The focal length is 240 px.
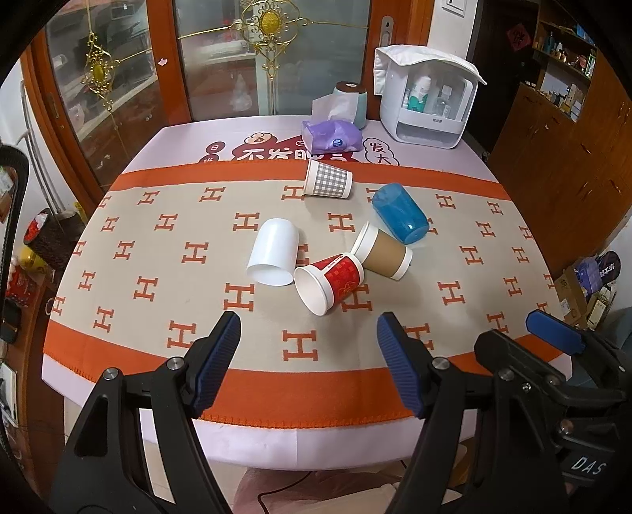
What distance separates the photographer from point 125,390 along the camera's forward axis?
62mm

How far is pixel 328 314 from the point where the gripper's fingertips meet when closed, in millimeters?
228

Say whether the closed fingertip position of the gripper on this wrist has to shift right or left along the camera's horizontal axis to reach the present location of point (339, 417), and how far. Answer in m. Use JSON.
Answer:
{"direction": "right", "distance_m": 0.038}

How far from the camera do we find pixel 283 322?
13.29 inches

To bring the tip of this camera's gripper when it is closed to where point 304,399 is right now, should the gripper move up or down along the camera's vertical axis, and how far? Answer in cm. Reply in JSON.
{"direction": "down", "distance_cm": 16.0}

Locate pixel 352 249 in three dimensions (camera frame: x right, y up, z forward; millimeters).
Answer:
(67, 0, 382)

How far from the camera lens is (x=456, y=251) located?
42.5cm

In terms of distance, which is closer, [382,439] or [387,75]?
[382,439]

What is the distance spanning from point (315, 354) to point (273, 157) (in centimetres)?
47.1

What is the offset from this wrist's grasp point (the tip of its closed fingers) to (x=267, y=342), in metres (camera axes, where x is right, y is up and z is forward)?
(-0.059, -0.095, 0.189)

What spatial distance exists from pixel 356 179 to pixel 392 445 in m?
0.520

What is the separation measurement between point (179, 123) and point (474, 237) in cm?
100.8

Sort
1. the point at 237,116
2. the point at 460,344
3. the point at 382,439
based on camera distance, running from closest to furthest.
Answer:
the point at 382,439
the point at 460,344
the point at 237,116

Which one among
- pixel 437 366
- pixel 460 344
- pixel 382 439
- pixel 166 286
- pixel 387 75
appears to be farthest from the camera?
pixel 387 75

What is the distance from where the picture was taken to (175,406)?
2.25 inches

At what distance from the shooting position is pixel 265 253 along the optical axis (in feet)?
1.109

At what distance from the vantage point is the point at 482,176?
60.7cm

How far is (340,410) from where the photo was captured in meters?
0.266

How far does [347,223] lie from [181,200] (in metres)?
0.360

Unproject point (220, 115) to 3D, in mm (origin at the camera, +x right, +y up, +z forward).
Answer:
(-333, 497, 759)

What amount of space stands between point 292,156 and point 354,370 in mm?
500

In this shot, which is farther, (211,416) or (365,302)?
(365,302)

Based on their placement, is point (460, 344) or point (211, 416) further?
point (460, 344)

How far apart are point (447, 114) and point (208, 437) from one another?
3.089 feet

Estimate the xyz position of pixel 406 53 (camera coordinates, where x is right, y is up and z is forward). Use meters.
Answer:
(0.254, 0.516, 0.445)

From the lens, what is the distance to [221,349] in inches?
3.68

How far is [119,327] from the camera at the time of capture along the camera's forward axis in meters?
0.303
